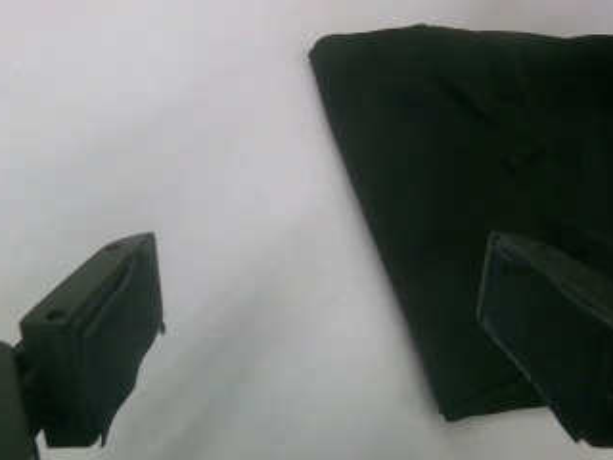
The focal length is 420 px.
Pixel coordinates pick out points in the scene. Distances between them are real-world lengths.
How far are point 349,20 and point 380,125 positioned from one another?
0.082m

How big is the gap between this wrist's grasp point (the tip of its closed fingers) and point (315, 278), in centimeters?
5.3

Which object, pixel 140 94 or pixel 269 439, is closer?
pixel 269 439

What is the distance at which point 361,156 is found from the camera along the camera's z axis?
0.199 m

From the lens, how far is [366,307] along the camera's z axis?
0.164 metres

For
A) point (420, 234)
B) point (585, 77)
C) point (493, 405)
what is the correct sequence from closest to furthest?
point (493, 405)
point (420, 234)
point (585, 77)

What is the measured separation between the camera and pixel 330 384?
0.148 m

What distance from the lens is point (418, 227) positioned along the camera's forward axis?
0.187 meters

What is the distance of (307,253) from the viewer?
0.558 ft

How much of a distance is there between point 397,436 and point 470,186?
0.118 m

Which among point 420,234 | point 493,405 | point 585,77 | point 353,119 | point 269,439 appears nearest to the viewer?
point 269,439

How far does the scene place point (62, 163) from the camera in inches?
6.53

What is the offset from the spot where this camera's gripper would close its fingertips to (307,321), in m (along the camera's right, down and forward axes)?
(-0.002, 0.027, 0.043)

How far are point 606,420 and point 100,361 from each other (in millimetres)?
83

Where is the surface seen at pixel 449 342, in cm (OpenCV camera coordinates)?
(5.5, 4.3, 16.4)

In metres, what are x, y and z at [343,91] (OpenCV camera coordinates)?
(0.019, -0.071, 0.215)

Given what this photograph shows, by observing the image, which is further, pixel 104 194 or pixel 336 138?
pixel 336 138

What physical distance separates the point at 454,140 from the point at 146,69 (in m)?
0.158

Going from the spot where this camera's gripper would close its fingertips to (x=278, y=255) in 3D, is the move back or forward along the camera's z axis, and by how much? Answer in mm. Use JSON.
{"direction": "forward", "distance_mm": 53}

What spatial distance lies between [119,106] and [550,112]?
0.740 feet

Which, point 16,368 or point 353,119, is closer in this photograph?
point 16,368

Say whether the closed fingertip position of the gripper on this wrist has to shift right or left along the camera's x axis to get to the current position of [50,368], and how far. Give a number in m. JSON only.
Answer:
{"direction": "left", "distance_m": 0.042}

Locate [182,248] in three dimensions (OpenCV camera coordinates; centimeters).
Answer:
(-4.8, 0.7, 16.0)

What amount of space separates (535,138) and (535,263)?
0.554 feet

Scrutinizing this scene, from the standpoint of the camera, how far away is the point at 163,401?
134 millimetres

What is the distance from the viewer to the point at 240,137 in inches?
7.52

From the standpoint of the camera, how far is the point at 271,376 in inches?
5.69
